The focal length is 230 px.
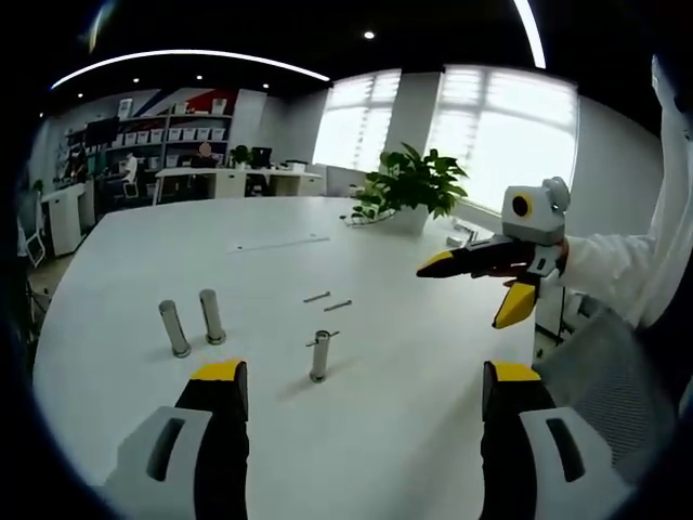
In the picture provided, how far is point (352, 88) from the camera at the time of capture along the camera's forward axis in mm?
3270

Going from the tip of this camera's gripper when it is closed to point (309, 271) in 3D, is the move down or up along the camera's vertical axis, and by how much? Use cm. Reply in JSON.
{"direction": "up", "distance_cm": 4.5}

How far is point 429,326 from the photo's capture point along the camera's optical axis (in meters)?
0.352

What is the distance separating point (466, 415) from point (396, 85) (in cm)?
379.8

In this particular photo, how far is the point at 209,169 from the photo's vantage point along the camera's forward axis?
237.0cm

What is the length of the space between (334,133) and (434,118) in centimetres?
205.8

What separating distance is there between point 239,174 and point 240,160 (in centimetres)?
53.8

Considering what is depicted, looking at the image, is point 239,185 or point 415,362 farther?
point 239,185

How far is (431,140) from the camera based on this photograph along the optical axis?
2463 millimetres

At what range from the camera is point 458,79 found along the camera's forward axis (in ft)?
6.566

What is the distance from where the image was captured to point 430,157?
83.6cm

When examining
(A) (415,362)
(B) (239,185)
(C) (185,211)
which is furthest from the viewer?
(B) (239,185)

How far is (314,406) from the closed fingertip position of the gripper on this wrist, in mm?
117

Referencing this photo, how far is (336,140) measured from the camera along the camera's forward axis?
3693mm

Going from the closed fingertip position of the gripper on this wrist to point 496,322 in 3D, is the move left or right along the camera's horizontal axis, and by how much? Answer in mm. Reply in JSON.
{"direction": "right", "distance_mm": 106}

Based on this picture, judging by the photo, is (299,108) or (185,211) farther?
(299,108)

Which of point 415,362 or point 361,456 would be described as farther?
point 415,362

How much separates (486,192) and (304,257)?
2357 millimetres

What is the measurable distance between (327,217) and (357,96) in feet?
11.792

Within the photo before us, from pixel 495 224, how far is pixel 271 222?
2268 mm

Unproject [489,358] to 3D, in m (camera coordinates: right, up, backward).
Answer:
(0.198, -0.145, -0.296)

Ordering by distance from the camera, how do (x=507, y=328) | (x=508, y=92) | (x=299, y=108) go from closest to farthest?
(x=507, y=328), (x=508, y=92), (x=299, y=108)

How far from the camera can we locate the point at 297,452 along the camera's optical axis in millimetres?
139

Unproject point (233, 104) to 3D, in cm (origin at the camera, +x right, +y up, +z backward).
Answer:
(-289.9, 360.4, -363.2)

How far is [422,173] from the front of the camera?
840mm

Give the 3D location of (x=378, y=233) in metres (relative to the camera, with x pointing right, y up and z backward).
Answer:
(0.058, 0.110, -0.806)

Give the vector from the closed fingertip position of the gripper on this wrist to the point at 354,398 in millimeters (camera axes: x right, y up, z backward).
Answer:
(-11, -78, -92)
